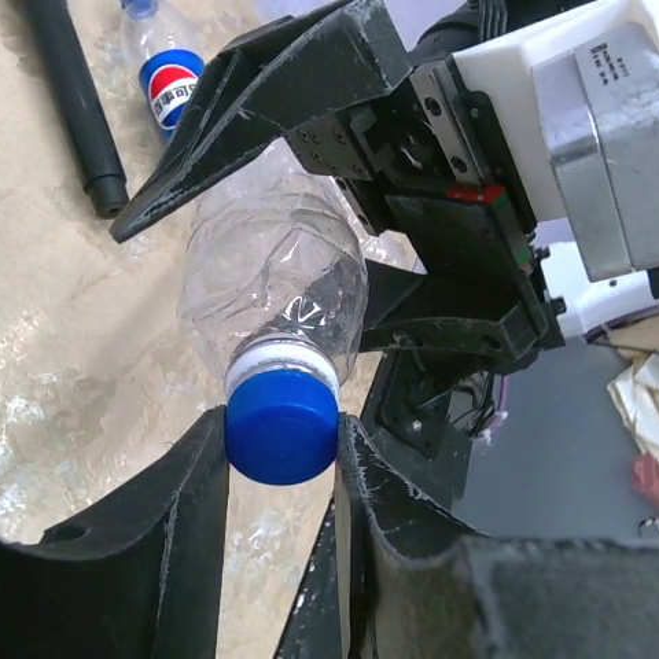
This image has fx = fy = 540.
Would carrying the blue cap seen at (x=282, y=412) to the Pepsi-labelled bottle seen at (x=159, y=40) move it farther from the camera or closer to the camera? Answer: farther
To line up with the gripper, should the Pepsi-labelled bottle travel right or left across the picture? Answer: right
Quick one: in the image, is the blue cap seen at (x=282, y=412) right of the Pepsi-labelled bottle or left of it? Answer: right
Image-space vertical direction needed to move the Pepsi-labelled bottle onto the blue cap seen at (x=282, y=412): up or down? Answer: down
